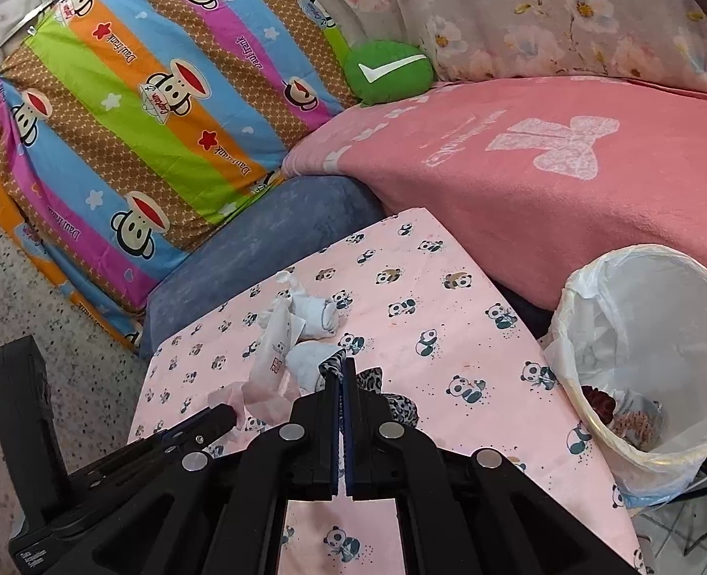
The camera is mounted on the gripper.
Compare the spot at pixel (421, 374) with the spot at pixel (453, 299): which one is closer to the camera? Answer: the spot at pixel (421, 374)
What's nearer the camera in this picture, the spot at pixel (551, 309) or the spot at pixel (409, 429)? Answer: the spot at pixel (409, 429)
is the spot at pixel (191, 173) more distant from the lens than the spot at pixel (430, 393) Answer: yep
